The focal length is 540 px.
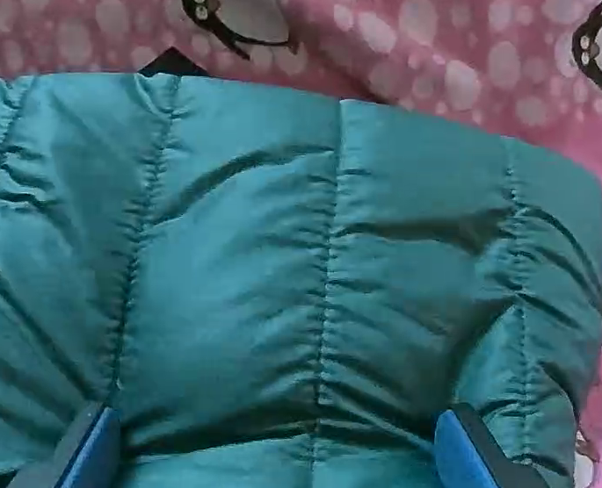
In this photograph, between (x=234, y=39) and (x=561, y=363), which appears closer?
(x=561, y=363)

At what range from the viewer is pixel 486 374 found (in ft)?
0.39

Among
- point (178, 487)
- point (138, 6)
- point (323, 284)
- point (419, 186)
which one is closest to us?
point (178, 487)

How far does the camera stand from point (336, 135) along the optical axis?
0.15 m

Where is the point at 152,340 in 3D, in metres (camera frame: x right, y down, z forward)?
(-0.033, 0.021, 0.116)

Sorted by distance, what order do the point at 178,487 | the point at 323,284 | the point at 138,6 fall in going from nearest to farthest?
the point at 178,487 < the point at 323,284 < the point at 138,6

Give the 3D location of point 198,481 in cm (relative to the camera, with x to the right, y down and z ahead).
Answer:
(-2.1, 4.8, 10.1)

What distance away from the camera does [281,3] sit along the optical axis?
0.741 ft

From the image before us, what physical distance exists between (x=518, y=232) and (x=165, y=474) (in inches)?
4.33

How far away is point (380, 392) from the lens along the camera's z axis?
114 millimetres

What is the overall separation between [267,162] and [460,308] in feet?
0.20

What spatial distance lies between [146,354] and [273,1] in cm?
17.5

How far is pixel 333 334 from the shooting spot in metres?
0.12

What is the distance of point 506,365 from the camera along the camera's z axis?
0.395 ft

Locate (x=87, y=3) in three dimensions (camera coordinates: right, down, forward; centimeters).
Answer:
(-10.3, -12.1, 23.5)

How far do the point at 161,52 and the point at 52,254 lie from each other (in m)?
0.16

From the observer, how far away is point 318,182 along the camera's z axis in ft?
0.46

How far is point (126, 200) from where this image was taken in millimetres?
134

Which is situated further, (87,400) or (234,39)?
(234,39)

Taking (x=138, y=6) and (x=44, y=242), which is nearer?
(x=44, y=242)

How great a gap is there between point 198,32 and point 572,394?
0.713 ft

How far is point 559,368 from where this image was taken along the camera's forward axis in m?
0.12

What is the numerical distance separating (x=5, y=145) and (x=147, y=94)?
4.6 cm
